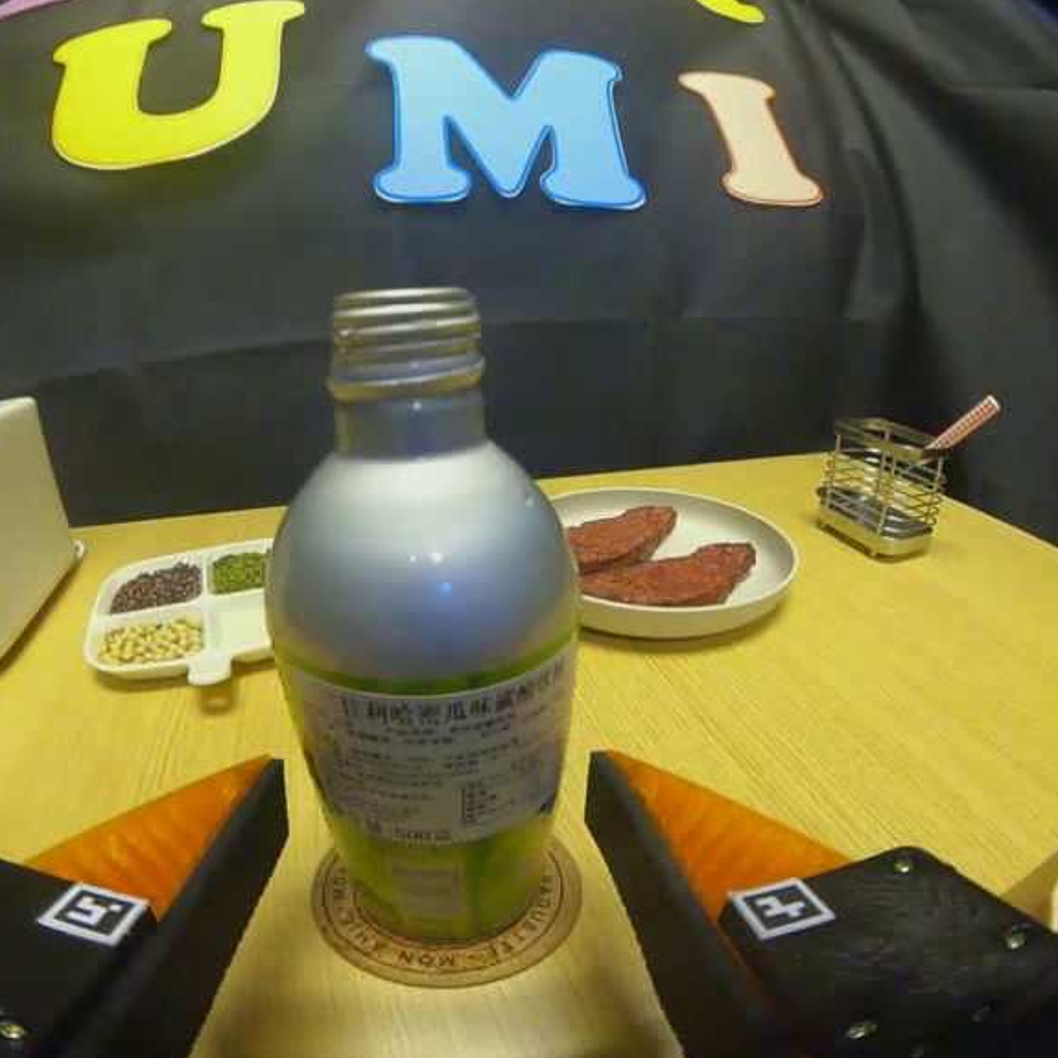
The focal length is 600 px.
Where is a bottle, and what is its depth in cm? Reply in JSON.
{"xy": [417, 561], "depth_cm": 9.0}
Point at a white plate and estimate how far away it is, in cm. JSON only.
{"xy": [712, 524], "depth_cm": 41.4}
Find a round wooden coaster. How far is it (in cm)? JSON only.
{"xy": [417, 963], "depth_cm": 13.3}
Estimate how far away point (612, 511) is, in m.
0.438
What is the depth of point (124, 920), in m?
0.062
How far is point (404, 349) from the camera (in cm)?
8.9
